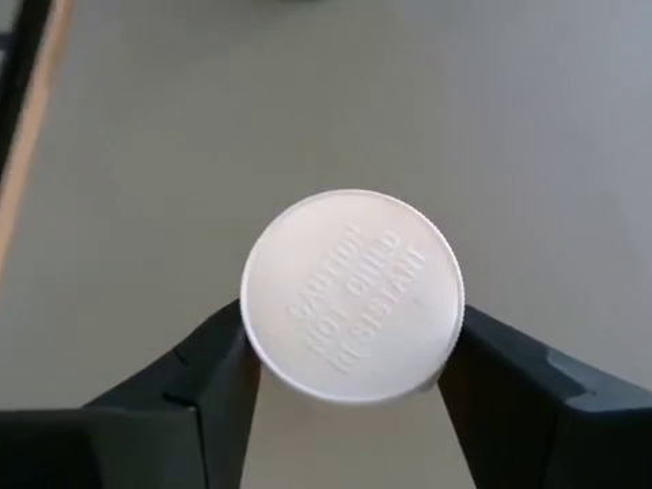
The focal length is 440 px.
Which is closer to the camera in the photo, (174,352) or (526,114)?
(174,352)

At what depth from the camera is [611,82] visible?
187mm

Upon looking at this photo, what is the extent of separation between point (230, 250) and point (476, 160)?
0.106m

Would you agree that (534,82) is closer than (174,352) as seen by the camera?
No

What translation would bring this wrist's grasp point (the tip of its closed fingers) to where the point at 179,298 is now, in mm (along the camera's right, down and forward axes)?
(-65, 3, 63)

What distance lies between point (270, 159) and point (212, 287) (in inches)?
2.34

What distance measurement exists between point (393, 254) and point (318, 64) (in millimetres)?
142

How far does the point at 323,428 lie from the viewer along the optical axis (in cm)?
15.4

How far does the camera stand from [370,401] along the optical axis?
82mm

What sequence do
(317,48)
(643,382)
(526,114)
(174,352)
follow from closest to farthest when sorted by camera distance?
(174,352), (643,382), (526,114), (317,48)

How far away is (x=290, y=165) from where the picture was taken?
18.8 cm

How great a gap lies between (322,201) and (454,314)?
0.115ft

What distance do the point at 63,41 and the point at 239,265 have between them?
0.160m

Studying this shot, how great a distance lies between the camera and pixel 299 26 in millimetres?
212

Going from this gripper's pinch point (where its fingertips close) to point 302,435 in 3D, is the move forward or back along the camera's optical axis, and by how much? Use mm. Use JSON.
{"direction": "forward", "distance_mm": 44}

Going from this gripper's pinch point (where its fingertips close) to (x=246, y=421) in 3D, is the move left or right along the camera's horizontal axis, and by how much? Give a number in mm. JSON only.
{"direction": "left", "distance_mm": 23}

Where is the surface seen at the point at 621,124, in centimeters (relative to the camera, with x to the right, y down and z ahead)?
(11.9, -4.9, 18.1)

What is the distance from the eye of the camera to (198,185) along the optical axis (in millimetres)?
189

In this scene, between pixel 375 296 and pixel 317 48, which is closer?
pixel 375 296

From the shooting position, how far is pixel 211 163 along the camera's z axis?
192mm

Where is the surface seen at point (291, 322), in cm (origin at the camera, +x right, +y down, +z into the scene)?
(-0.7, 1.5, 8.6)

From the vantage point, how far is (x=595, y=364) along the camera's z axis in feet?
0.501

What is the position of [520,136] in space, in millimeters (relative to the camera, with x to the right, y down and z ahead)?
(80, -44, 183)

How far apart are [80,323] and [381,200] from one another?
141mm

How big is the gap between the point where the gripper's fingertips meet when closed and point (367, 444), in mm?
65

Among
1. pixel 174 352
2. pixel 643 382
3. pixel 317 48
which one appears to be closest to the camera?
pixel 174 352

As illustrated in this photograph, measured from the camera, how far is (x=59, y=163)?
0.199 m
